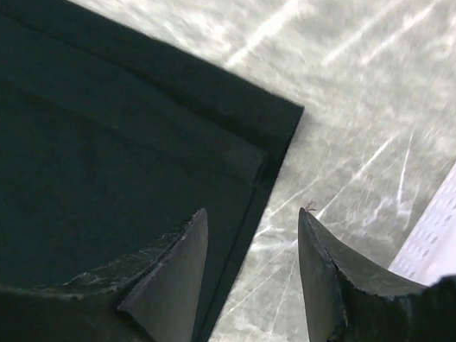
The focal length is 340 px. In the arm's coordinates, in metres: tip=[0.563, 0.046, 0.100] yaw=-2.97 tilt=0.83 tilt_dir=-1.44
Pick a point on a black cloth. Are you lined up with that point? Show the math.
Black cloth: pixel (115, 135)
Where the gripper would land, going straight down: (252, 197)
Offset right in the picture ≈ -0.091 m
Offset up in the picture ≈ 0.043 m
Picture right, in the arm's axes = (cos(yaw), sin(yaw)) = (cos(-2.97), sin(-2.97)) = (-0.985, -0.171)
Picture up, in the arm's axes = (-sin(yaw), cos(yaw)) = (0.171, -0.985)
Move = offset right · picture right + offset up · picture up = -0.091 · (-0.985, -0.171) + 0.043 · (0.171, -0.985) = (0.097, -0.027) m
New position = tip + move = (0.563, 0.046) + (0.097, -0.027) = (0.660, 0.019) m
Length of the move = √(0.097² + (-0.027)²) = 0.101 m
Lined up (within 0.02 m)? 0.101 ≥ 0.02, so no
